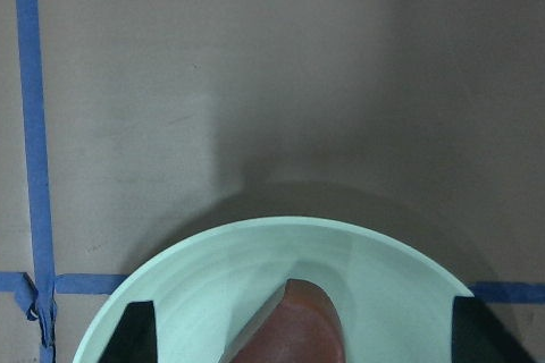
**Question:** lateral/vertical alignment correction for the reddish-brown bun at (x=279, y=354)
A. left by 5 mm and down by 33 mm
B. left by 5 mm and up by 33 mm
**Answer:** A.

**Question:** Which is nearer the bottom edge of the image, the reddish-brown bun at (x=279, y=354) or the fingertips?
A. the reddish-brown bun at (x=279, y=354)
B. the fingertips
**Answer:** A.

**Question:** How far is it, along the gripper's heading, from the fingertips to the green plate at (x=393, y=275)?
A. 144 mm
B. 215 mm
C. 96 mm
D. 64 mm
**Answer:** D.

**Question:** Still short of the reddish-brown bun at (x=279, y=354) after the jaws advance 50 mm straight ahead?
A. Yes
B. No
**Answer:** B.

